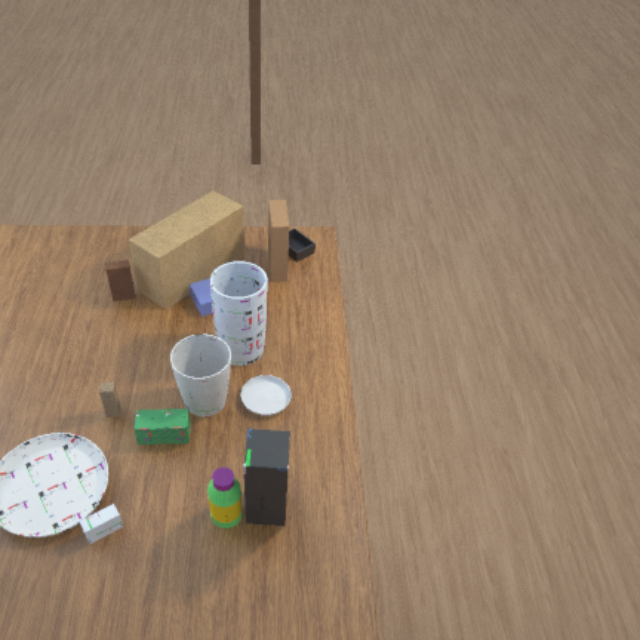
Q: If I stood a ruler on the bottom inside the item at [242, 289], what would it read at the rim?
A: 16.0 centimetres
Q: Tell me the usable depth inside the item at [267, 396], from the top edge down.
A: 1.0 centimetres
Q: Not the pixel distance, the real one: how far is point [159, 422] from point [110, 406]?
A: 9.5 centimetres
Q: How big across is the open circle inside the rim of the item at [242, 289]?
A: 8.5 centimetres
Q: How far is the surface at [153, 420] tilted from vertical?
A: 90°
